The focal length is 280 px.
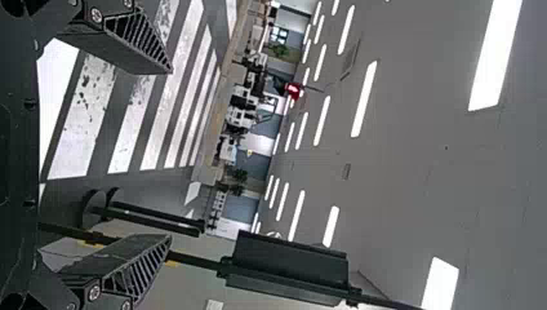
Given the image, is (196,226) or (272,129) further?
(272,129)

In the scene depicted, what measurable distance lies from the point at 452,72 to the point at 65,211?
10.979 feet

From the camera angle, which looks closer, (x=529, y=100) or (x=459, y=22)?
(x=529, y=100)

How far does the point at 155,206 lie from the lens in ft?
13.359

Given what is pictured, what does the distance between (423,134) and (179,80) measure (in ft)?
9.498

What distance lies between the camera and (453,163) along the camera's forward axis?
2224 millimetres

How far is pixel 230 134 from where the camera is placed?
9.469m

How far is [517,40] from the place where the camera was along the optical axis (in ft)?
6.347

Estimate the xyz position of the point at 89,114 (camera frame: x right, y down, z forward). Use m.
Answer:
(-1.237, -0.266, 1.859)

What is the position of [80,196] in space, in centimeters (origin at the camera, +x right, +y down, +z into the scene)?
(-141.4, 31.5, 202.4)

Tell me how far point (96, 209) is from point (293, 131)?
8.329 metres

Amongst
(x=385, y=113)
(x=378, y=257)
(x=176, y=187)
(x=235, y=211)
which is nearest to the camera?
(x=378, y=257)

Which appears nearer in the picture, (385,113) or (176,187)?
(385,113)

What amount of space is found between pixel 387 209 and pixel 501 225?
1.304m

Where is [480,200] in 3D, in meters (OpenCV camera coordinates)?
(1.396, 0.317, 1.868)

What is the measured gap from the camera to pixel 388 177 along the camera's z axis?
122.94 inches

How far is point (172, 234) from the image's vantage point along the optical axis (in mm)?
2630

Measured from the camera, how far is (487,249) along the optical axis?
5.671 feet

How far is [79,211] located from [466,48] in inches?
136.76

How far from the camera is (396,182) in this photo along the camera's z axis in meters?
2.943

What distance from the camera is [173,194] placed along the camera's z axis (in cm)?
498.2

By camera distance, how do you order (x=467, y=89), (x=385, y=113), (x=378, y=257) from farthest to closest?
(x=385, y=113) > (x=378, y=257) > (x=467, y=89)

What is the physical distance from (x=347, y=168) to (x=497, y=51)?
2579 millimetres
